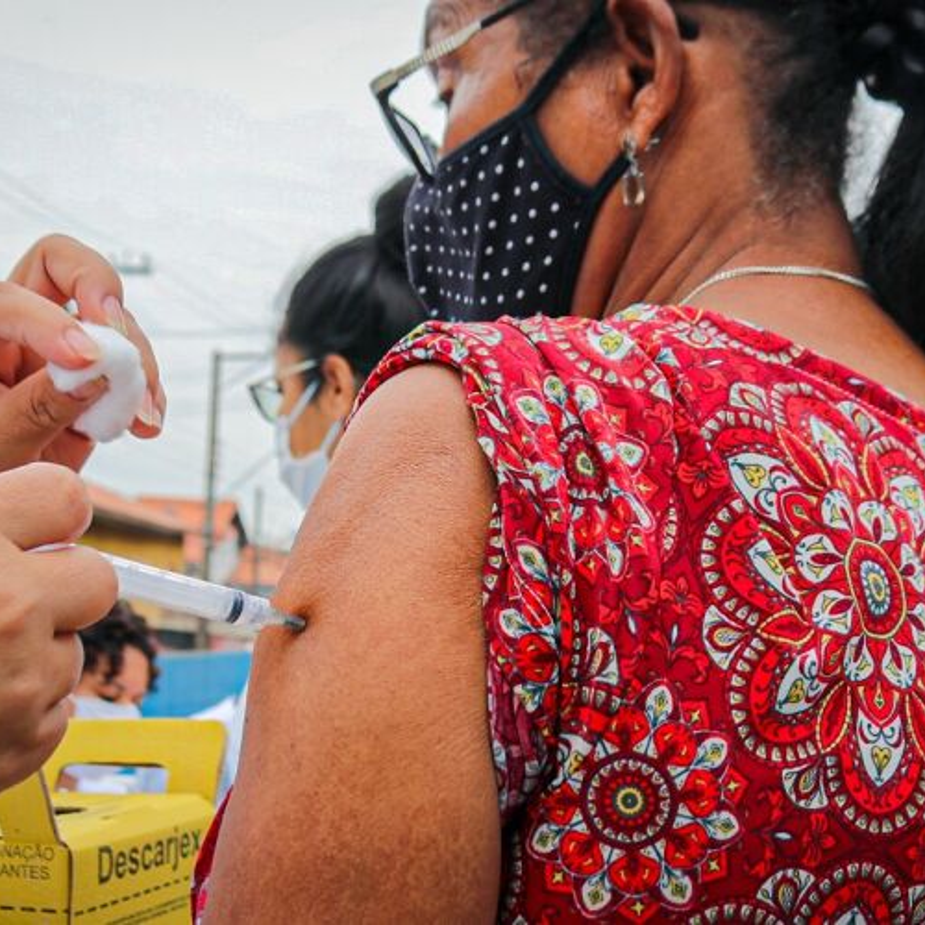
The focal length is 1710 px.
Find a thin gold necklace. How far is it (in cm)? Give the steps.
Pixel: (776, 272)
Opposite edges: (683, 296), (864, 280)
Span in the image = sqrt((864 - 683)^2 + (296 - 280)^2) = 182 px
Real span: about 7.5 cm
Distance from the camera = focal length * real span / span in the image = 1710 * 7.5 / 182 = 70.5 cm
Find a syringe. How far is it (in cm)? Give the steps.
Pixel: (198, 596)
Opposite edges: (95, 550), (304, 628)
Span in the image = sqrt((304 - 95)^2 + (628 - 550)^2) = 223 px
Real span: about 6.9 cm
Distance from the camera = focal length * real span / span in the image = 1710 * 6.9 / 223 = 52.9 cm
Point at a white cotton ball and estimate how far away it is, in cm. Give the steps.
Pixel: (119, 385)
Opposite edges: (104, 443), (110, 328)
Span in the image = sqrt((110 - 104)^2 + (443 - 328)^2) = 115 px
Real span: about 4.2 cm
Distance from the camera = focal length * real span / span in the image = 1710 * 4.2 / 115 = 62.5 cm
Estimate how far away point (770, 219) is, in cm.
71.4
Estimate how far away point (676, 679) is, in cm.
53.8
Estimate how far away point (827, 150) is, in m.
0.742
